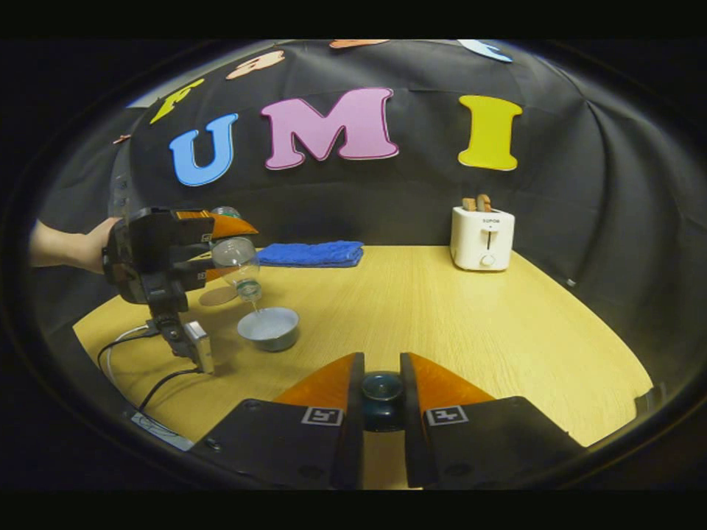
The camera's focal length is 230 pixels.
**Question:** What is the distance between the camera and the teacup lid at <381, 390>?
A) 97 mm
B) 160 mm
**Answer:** A) 97 mm

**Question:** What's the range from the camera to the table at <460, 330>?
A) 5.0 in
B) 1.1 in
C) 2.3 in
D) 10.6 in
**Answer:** D) 10.6 in

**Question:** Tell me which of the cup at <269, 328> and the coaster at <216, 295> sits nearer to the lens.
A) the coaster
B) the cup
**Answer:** B) the cup

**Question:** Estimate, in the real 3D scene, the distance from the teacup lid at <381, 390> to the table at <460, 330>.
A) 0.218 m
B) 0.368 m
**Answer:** A) 0.218 m

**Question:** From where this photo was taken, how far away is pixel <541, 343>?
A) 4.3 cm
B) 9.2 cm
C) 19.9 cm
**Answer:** C) 19.9 cm

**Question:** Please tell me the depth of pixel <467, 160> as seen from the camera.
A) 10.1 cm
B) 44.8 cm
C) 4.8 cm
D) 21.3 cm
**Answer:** B) 44.8 cm

